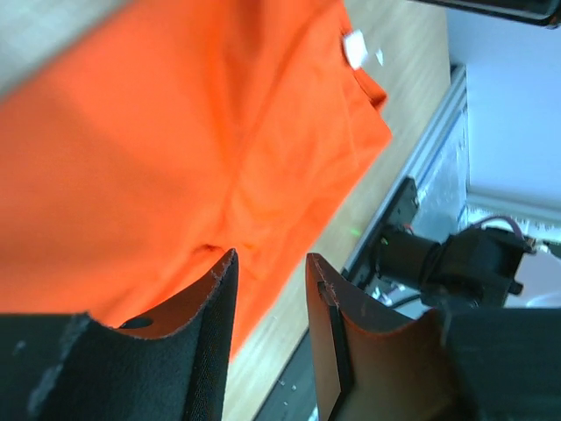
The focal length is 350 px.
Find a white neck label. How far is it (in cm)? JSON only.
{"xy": [355, 48], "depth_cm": 27.6}
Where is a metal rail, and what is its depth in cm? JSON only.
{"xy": [434, 131], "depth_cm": 48.0}
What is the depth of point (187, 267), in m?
0.202
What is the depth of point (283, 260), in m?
0.279
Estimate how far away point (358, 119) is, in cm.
30.1
